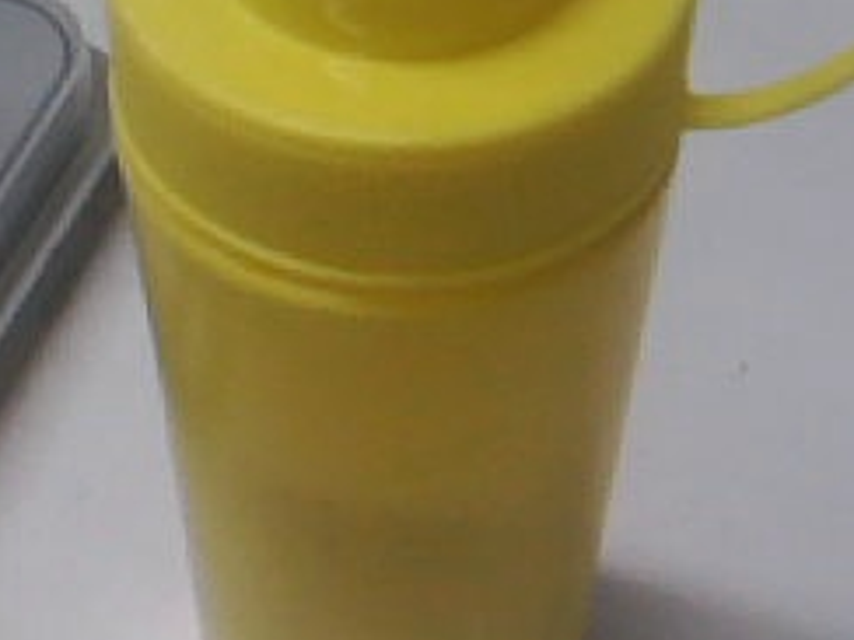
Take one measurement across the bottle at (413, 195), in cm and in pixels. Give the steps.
True size ≈ 5.6 cm
Opposite edges: (131, 195), (663, 195)
Size in the image = 663 - 131 = 532 px
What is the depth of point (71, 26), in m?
0.358
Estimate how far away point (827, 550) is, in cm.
31.9
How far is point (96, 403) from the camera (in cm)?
34.1
